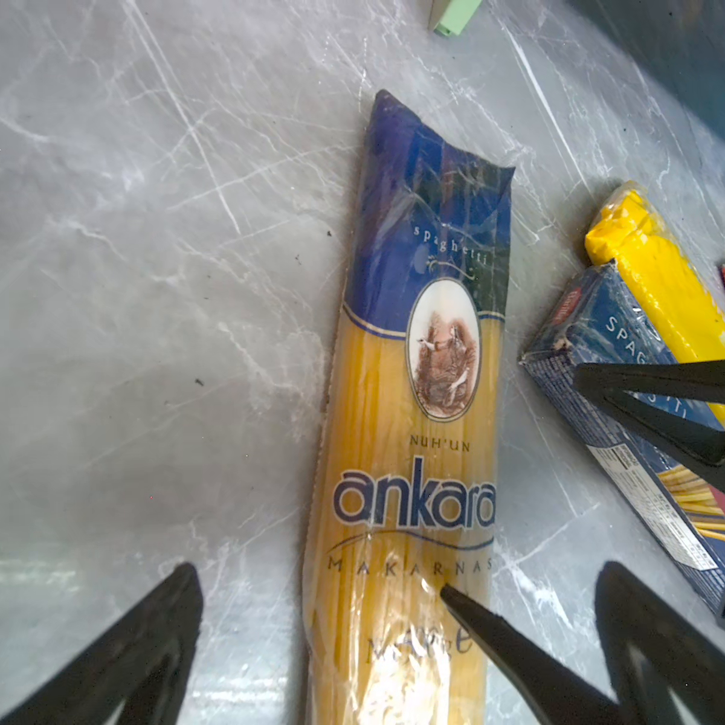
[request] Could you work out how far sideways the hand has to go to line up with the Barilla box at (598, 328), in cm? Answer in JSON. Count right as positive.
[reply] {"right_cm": 10.3}
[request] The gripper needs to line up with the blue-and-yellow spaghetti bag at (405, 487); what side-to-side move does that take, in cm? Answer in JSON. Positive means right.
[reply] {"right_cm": 0.3}
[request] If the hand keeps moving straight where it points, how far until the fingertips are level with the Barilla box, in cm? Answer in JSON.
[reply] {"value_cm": 12.9}
